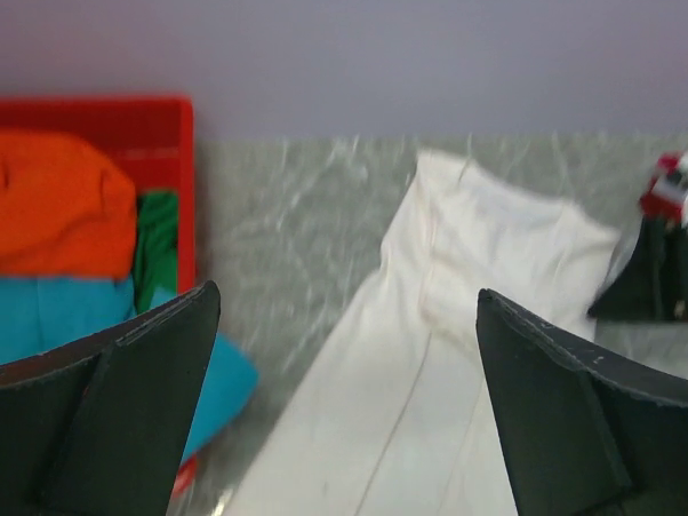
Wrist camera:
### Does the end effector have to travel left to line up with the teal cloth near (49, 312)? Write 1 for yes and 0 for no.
1

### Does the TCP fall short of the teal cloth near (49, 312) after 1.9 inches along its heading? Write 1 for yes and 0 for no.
1

